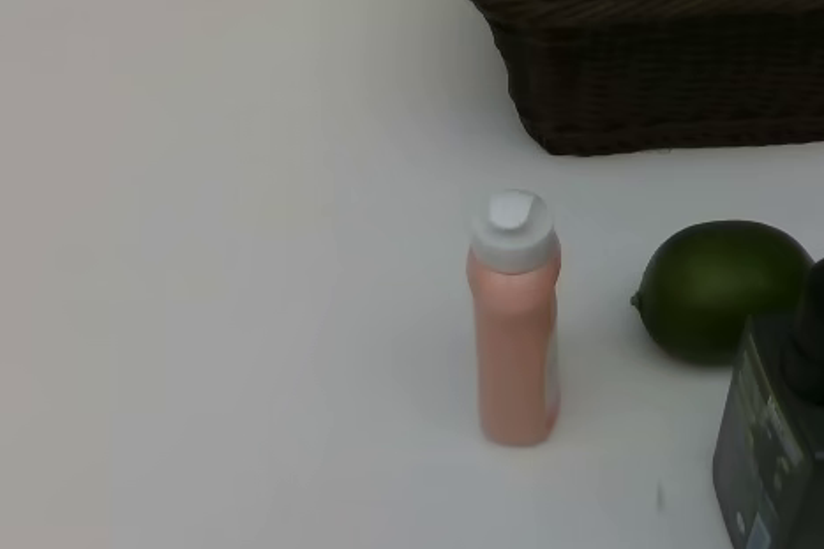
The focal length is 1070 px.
- If the green fruit at (720, 274) stays put and the pink bottle at (516, 251) is nudged so they touch, which way is the pink bottle at (516, 251) nudged, left or right, as the camera sees it?
A. right
B. left
- A. right
- Excluding the object nearer the right edge of the view, which one remains, the pink bottle at (516, 251) or the green fruit at (720, 274)?
A. the green fruit
B. the pink bottle
- B. the pink bottle
